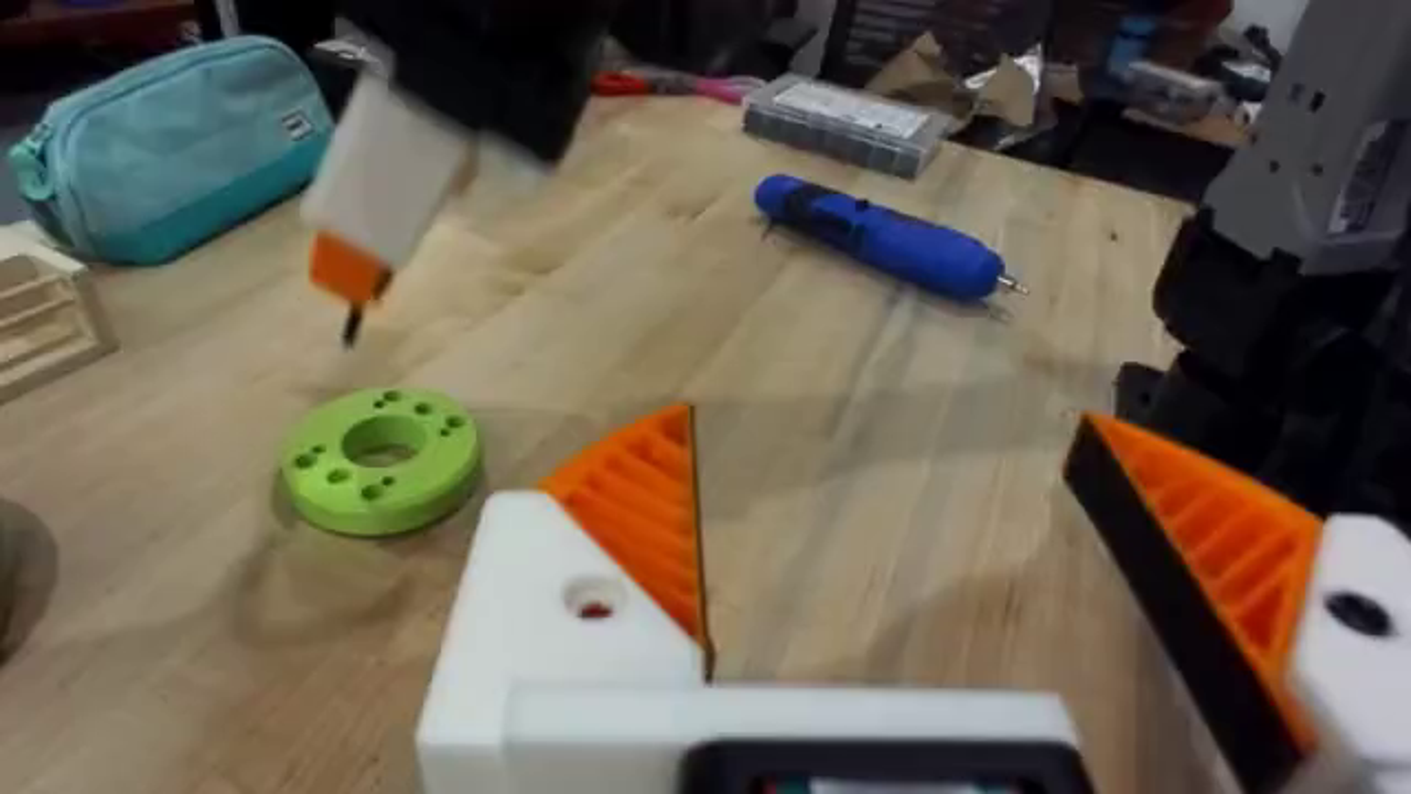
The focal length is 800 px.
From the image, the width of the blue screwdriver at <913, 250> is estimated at 4.4 centimetres.
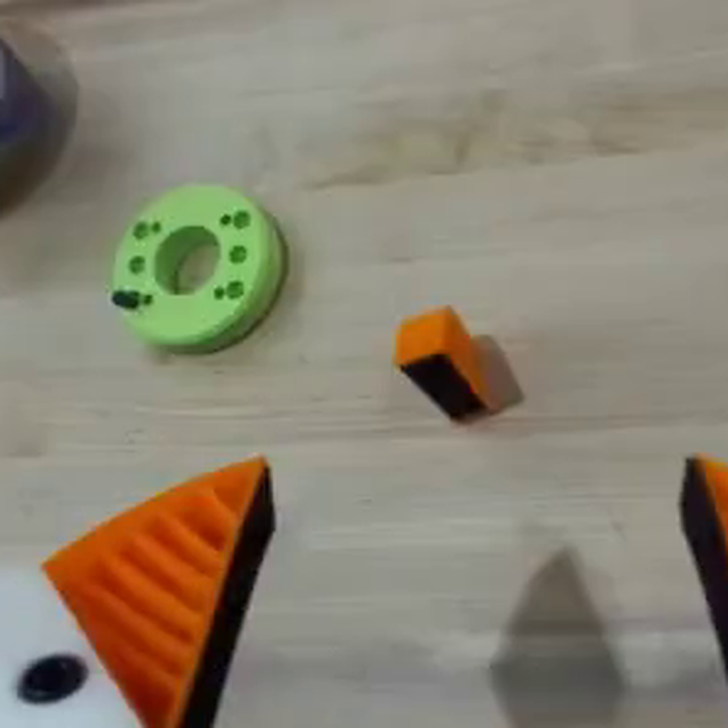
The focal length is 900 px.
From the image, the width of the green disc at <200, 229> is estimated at 8.8 centimetres.
